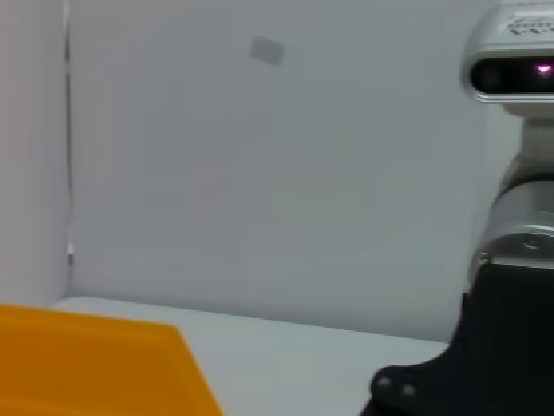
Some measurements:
Operator: Is pixel <388, 151> nearer than 200 cm to the camera or not?
Robot: Yes
Operator: Along the viewing direction, how far away is pixel <48, 151>? A rough figure will do.
Robot: ~77 cm
Operator: What's the distance from my viewpoint to pixel <234, 129>? A rough figure will do.
Robot: ~77 cm
Operator: Give an estimate of the distance between pixel <126, 258> and pixel <146, 233>. A rough figure will do.
Robot: ~4 cm
Operator: What's the camera's distance to pixel <293, 317>? A rough figure will do.
Robot: ~81 cm
Operator: Report the depth value at pixel <312, 113>. A rough figure will do.
Robot: ~76 cm
Operator: What distance is pixel <126, 258> from the camera at? A rough figure will do.
Robot: ~83 cm
Operator: Please give distance of pixel <388, 151> from pixel <48, 151>. A rough figure will do.
Robot: ~32 cm
